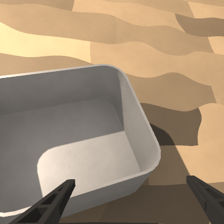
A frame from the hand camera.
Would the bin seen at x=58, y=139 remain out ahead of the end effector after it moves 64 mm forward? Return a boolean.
true
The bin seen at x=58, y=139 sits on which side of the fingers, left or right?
left
